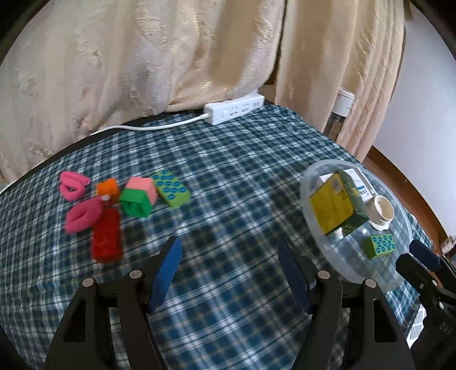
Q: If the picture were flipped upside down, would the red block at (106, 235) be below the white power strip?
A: no
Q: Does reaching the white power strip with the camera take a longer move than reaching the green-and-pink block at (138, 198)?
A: yes
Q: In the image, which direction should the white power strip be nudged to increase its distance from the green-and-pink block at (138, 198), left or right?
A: right
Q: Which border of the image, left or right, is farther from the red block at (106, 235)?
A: right
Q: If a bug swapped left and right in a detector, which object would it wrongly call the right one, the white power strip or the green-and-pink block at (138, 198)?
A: the green-and-pink block
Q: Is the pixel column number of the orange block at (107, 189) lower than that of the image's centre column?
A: yes
